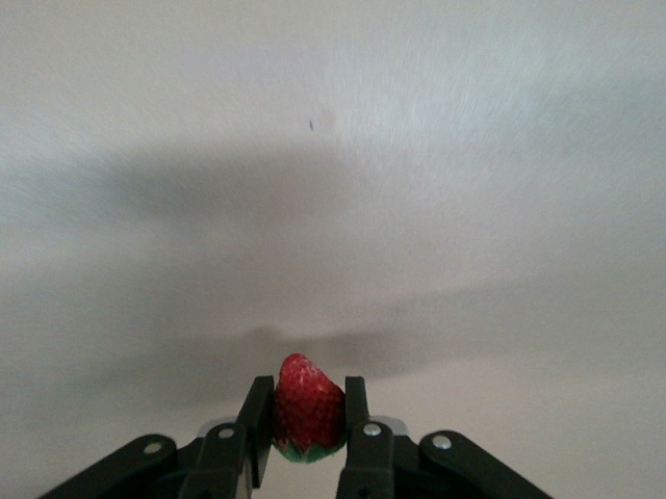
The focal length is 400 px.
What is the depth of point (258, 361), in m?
0.20
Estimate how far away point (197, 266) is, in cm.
18.3
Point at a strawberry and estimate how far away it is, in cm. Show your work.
Pixel: (308, 410)
Opposite edges: (309, 360), (309, 462)
Span in pixels = 462 - 360 = 102 px
Actual span ≈ 3.6 cm
Distance from the camera = focal length · actual span / span in pixels = 400 · 3.6 / 102 = 14.1 cm
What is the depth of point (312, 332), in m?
0.19
